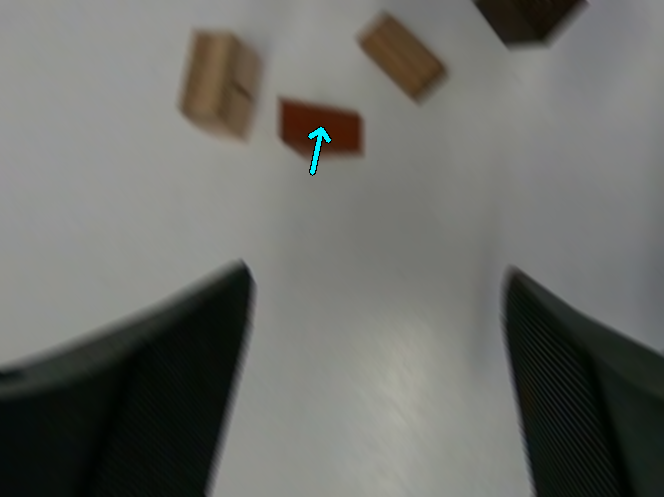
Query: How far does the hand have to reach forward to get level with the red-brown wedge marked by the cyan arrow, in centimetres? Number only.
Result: 19.3
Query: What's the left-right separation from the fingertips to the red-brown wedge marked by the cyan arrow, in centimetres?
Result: 4.6 to the left
